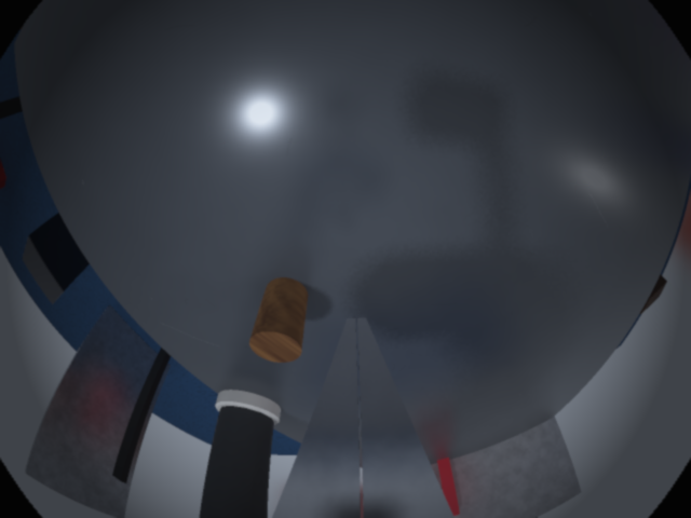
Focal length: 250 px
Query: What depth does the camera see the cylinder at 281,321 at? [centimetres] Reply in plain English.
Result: Depth: 13.0cm.
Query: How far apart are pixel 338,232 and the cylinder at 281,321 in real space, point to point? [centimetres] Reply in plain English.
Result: 6.0cm or so.
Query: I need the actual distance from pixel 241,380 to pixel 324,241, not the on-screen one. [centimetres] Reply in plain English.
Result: Approximately 20.8cm.
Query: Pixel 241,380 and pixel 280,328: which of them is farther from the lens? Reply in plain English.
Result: Pixel 241,380, I'd say.
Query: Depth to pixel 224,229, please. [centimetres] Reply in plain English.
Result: Pixel 224,229 sits about 13.9cm away.
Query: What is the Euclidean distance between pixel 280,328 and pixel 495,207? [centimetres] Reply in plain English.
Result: Around 14.8cm.
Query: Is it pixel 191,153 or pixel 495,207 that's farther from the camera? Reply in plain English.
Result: Pixel 495,207 is further away.
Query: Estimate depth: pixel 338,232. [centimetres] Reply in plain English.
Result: 14.4cm from the camera.
